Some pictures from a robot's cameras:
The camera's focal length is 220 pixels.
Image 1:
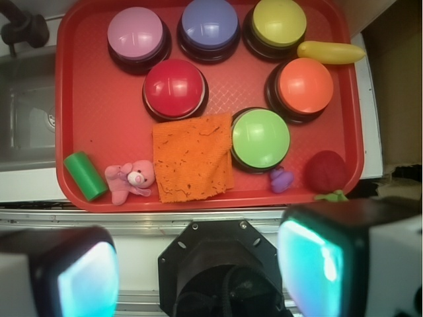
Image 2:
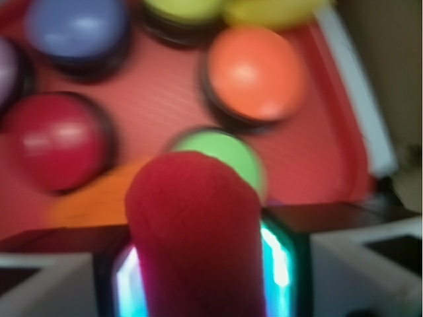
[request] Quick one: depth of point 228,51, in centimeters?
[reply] Depth: 15.8 centimeters.
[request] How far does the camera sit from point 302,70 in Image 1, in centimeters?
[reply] Approximately 26.3 centimeters.
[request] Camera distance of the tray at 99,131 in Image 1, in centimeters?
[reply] It's roughly 28.6 centimeters from the lens.
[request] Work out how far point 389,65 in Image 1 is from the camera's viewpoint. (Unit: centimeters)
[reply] Depth: 27.3 centimeters.
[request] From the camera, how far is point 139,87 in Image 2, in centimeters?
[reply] The depth is 18.3 centimeters.
